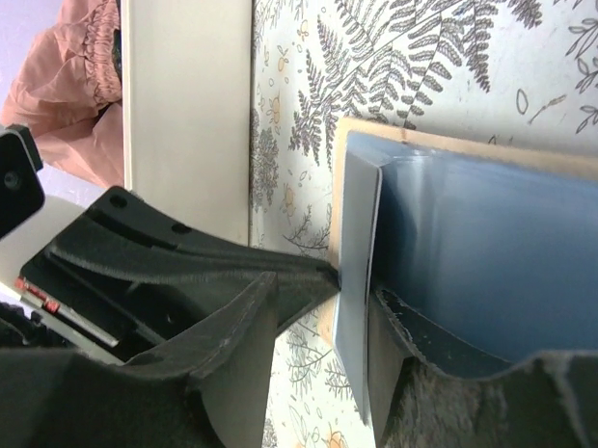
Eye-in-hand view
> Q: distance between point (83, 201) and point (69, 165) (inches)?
8.8 inches
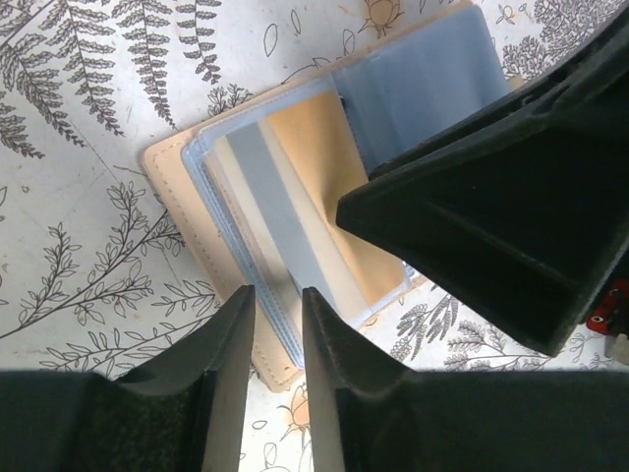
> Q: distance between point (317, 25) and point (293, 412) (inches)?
6.2 inches
